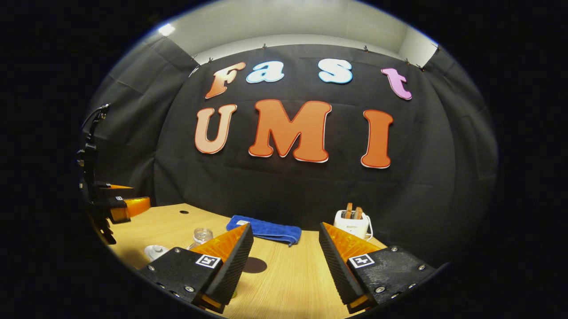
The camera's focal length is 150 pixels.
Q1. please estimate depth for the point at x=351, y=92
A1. 0.562 meters

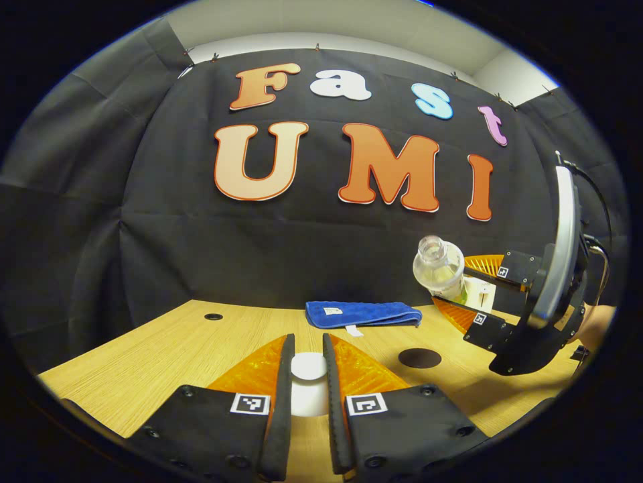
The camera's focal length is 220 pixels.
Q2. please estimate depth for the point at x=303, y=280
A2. 0.703 meters

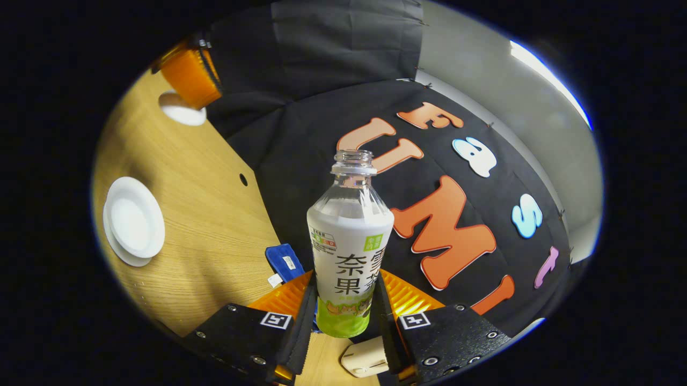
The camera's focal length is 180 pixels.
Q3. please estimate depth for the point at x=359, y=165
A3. 0.098 meters

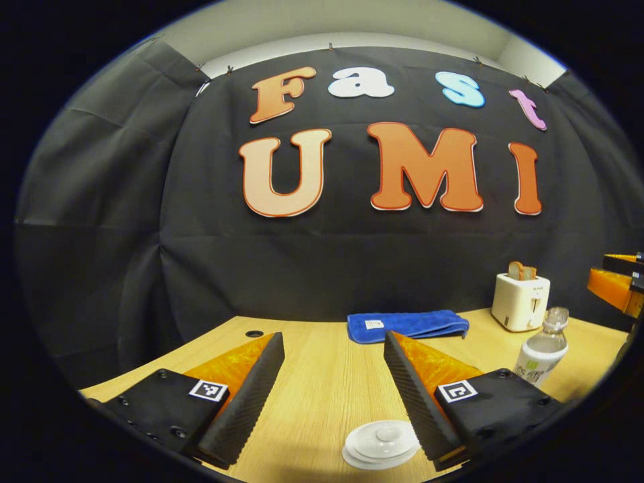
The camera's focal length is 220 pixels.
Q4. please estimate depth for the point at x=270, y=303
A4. 0.698 meters

